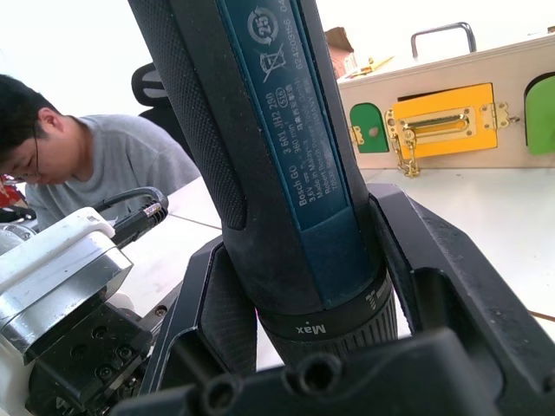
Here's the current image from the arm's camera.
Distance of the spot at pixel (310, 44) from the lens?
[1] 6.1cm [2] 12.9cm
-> 1
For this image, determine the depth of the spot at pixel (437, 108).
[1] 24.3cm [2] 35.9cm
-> 2
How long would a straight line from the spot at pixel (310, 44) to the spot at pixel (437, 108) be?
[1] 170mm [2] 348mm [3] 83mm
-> 2
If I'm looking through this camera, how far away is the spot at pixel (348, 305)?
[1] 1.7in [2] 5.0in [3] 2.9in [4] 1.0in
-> 3
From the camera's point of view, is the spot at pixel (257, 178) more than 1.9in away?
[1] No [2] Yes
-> 2
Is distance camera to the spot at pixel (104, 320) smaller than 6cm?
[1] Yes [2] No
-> 2
